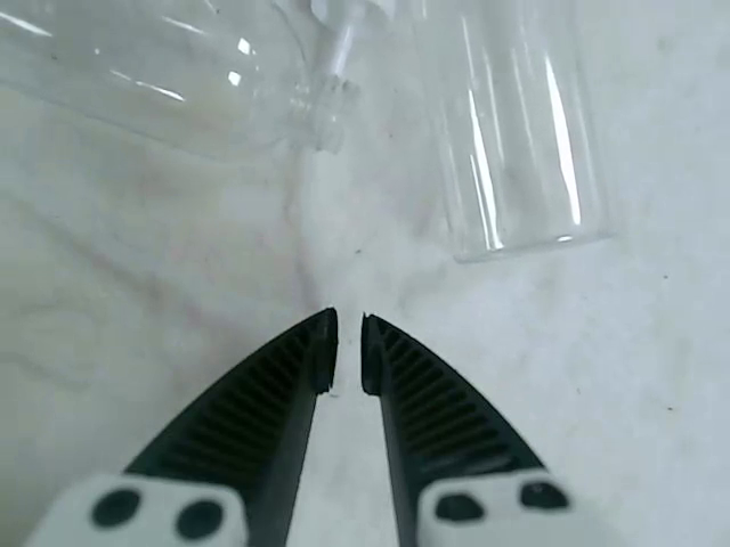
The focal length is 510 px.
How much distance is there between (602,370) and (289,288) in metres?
0.106

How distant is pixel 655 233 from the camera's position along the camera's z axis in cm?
17.2

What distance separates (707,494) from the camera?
17.1 centimetres

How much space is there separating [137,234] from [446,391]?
109 millimetres

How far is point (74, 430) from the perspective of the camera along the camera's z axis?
0.512 feet

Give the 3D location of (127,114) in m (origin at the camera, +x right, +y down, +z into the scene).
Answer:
(-0.077, -0.049, 0.160)

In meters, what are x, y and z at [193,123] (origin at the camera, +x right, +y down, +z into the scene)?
(-0.057, -0.047, 0.162)

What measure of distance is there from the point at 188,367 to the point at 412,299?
73 mm

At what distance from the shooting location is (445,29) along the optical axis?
16.8 centimetres

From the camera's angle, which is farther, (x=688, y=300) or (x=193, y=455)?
(x=688, y=300)

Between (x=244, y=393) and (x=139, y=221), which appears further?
(x=139, y=221)

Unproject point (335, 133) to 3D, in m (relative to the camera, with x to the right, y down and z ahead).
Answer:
(-0.013, -0.045, 0.166)

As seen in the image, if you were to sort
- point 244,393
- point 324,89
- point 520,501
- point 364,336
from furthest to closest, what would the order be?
point 324,89, point 364,336, point 244,393, point 520,501

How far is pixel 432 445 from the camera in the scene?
9.2 centimetres

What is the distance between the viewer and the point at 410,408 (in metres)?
0.103

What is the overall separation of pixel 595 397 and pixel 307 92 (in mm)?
136

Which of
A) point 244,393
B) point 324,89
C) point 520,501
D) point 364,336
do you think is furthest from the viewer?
point 324,89

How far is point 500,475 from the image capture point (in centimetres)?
8.2

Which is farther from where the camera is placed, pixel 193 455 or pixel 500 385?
pixel 500 385

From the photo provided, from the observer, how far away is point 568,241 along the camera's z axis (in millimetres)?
169

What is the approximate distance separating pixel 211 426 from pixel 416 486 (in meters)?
0.038

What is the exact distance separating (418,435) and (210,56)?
13.4 centimetres

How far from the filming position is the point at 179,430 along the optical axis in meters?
0.091
